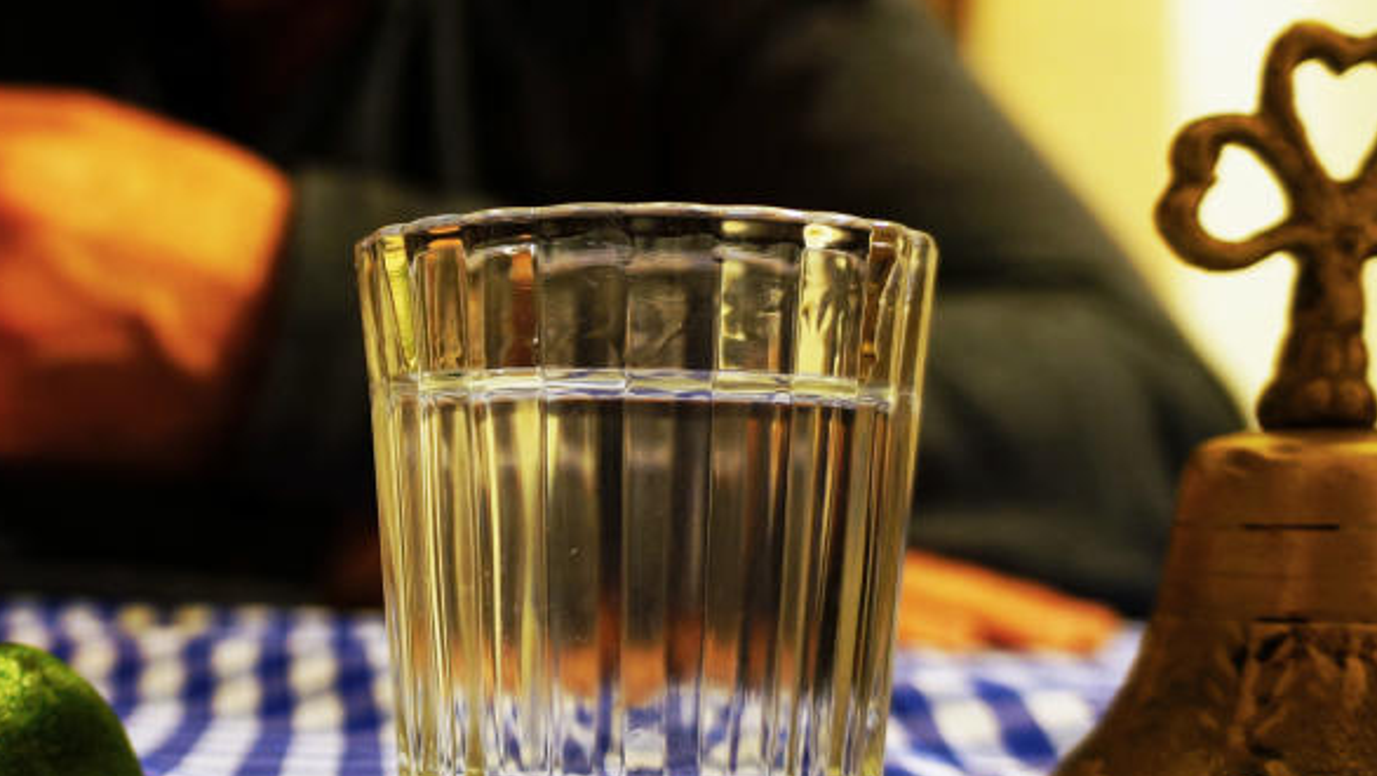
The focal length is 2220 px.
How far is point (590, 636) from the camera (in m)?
0.278
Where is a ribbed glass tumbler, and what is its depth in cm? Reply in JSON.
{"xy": [645, 530], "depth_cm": 27.6}
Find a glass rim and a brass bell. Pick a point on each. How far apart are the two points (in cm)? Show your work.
Glass rim: at (640, 210), depth ≈ 26.6 cm
Brass bell: at (1333, 582), depth ≈ 29.5 cm
Gap in the image plane ≈ 10.4 cm
Depth gap = 29.5 - 26.6 = 2.9 cm
Total distance = √(gap in the image plane² + depth gap²) = √(10.4² + 2.9²) = 10.8 cm
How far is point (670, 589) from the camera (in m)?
0.277
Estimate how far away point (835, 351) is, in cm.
27.9
